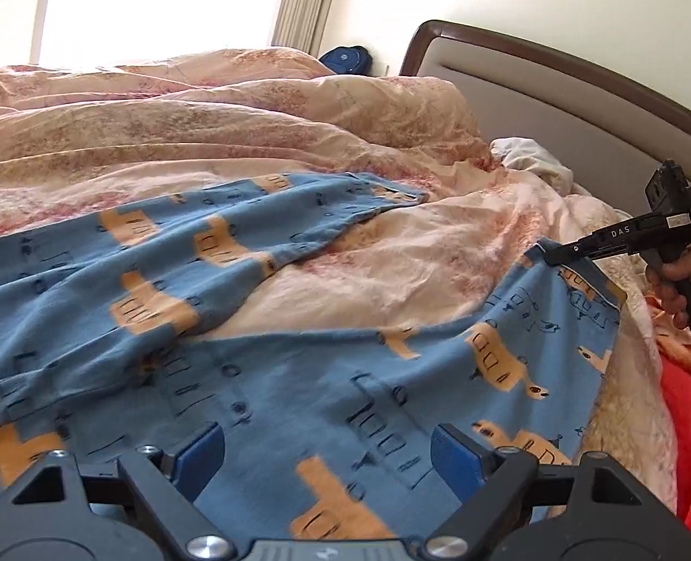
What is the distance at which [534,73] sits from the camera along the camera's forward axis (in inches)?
53.41

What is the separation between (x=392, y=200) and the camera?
49.1 centimetres

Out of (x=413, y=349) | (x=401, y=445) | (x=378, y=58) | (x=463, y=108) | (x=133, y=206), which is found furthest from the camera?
(x=378, y=58)

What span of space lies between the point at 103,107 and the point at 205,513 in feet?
1.822

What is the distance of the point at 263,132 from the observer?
567 mm

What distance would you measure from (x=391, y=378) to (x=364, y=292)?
0.273ft

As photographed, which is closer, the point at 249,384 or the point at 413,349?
the point at 249,384

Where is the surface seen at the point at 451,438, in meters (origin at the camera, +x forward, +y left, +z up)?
(0.126, -0.036, -0.052)

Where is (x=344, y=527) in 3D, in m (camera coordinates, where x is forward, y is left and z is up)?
(0.157, -0.001, -0.109)

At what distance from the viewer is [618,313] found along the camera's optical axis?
1.314ft

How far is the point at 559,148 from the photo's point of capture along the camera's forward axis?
1308 millimetres

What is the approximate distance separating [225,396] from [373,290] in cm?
15.7

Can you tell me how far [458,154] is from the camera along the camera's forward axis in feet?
2.891

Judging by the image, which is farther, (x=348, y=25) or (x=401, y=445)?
(x=348, y=25)

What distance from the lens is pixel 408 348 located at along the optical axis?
283 millimetres

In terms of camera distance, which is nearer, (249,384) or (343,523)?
(343,523)

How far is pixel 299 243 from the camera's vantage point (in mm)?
359

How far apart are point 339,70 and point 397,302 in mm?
2222

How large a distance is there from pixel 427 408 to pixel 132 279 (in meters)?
0.213

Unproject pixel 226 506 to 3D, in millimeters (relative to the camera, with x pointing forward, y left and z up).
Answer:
(152, 52, -97)

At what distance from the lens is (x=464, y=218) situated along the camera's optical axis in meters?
0.503

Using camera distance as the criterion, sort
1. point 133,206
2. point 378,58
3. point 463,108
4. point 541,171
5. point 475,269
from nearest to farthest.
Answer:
point 133,206
point 475,269
point 463,108
point 541,171
point 378,58

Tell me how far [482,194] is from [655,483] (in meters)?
0.514
